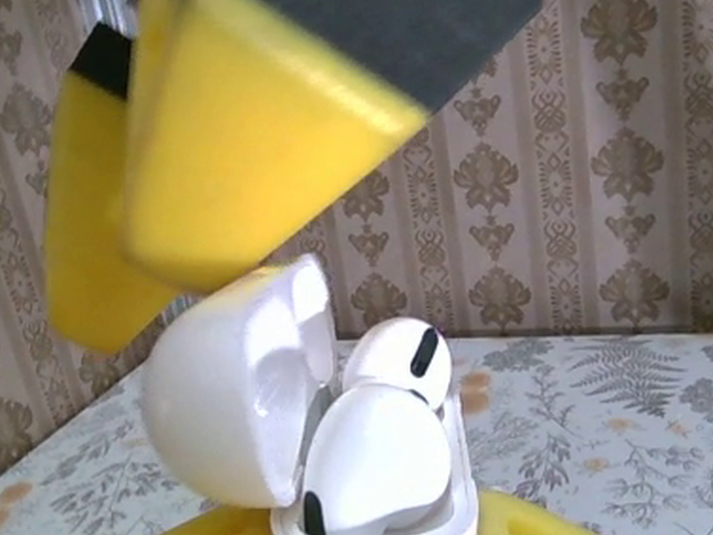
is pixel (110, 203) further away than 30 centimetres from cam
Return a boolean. false
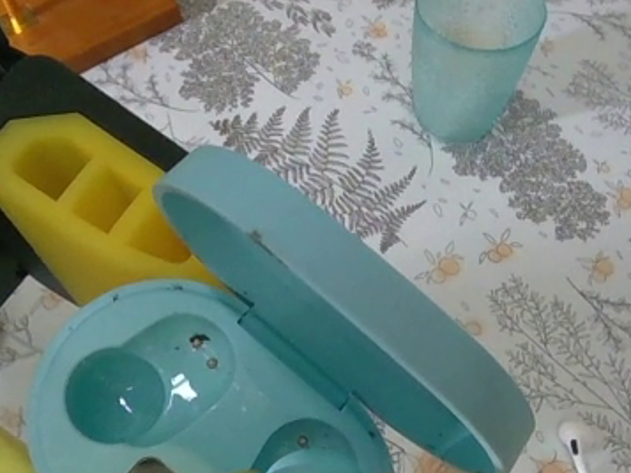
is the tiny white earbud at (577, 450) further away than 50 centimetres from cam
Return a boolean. false
